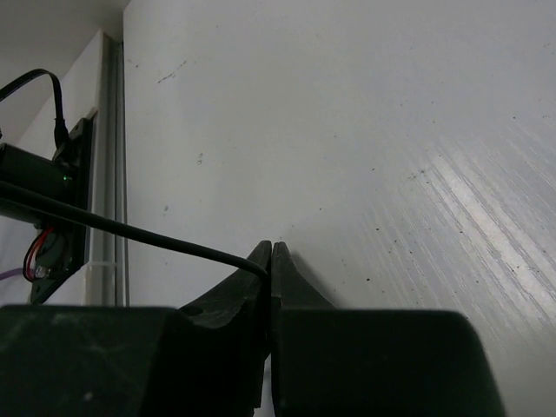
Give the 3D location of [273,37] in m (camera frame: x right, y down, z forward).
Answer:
(-0.008, -0.108, 0.217)

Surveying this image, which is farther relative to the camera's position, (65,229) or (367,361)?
(65,229)

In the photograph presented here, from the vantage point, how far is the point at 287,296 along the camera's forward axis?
0.086 metres

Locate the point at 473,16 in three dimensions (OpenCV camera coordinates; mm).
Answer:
(74, -75, 133)

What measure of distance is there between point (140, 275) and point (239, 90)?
135 millimetres

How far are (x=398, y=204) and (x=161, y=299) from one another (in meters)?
0.144

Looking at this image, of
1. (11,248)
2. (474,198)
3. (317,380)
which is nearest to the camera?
(317,380)

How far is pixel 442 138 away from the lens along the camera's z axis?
0.408ft

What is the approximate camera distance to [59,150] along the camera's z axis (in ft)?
1.185

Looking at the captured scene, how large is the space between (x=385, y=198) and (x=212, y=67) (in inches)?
7.30

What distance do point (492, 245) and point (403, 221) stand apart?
29 mm

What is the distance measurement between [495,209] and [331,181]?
0.064m

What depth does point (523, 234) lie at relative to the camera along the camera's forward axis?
99mm

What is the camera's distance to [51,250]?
30.4 centimetres

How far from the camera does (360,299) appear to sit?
12.2 centimetres

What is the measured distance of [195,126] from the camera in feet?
0.786

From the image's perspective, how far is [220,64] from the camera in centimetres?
24.8

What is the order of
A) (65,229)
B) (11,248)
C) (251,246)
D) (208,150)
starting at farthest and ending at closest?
(11,248)
(65,229)
(208,150)
(251,246)

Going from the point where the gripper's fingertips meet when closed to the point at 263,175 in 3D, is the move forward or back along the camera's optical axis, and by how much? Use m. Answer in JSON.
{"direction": "forward", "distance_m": 0.028}

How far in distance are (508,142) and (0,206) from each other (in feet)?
1.180

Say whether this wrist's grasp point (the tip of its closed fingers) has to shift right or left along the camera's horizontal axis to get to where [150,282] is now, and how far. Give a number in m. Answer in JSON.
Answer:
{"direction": "left", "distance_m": 0.077}

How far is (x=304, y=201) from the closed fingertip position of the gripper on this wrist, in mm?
26

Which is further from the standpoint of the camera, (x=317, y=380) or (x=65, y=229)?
(x=65, y=229)

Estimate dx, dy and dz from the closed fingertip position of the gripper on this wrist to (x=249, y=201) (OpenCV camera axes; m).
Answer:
(-0.013, -0.021, 0.028)

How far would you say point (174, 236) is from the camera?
210 millimetres

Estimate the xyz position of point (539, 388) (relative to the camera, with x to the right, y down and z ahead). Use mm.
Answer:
(64, 46, 86)

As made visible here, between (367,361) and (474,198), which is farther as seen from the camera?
(474,198)
